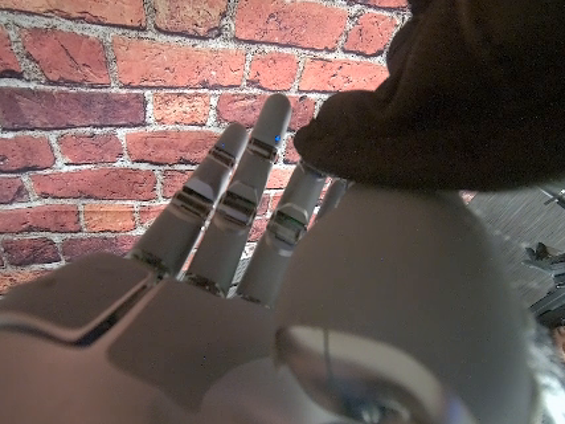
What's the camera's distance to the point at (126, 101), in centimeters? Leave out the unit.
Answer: 44.4
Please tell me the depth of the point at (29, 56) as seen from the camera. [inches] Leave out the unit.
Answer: 14.6
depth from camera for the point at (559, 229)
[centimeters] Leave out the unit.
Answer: 155.0
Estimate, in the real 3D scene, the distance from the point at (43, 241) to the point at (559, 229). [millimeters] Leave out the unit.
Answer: 2132
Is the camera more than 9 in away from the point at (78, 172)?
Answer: yes
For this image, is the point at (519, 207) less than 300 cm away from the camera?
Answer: yes
